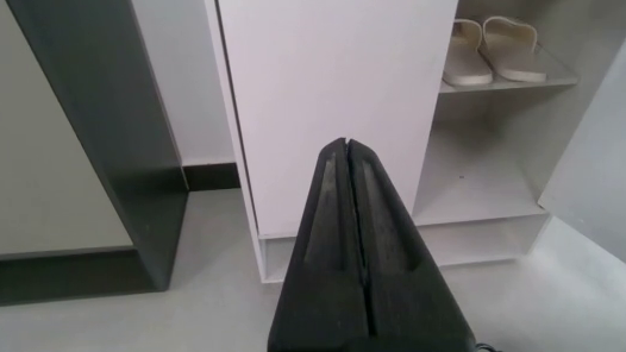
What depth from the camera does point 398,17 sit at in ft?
1.301

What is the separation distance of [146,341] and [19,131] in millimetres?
390

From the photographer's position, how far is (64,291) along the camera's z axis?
0.679 meters

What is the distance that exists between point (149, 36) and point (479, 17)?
0.567m

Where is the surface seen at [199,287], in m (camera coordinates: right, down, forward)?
(-0.208, 0.202, 0.718)

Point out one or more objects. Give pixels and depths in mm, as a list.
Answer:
- white slippers (493, 51): 584 mm

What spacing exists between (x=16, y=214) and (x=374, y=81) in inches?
20.03

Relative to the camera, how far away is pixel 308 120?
0.471 m

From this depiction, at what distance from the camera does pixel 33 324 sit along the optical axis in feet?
2.210

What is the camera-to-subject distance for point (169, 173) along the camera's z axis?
0.750 meters

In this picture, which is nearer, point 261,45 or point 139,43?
point 261,45

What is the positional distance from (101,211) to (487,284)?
2.139ft

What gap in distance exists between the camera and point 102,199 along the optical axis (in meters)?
0.522

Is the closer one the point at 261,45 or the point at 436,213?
the point at 261,45

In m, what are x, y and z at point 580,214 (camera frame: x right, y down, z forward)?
(0.410, 0.059, 0.603)

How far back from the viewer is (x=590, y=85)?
0.522m

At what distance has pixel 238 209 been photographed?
83.9cm

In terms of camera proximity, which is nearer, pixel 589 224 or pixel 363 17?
pixel 363 17
